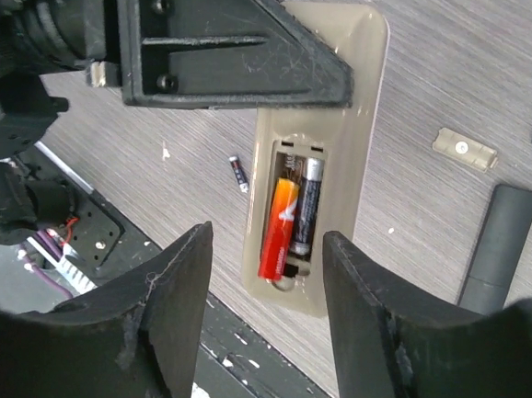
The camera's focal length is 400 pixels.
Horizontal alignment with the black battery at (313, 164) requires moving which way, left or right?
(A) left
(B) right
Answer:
B
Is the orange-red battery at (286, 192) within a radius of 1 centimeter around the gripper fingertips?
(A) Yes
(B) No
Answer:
B
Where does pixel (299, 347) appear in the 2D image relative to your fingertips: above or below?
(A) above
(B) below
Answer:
B
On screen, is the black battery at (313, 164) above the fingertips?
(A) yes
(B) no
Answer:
A
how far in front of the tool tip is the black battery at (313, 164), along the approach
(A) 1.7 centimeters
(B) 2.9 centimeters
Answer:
B
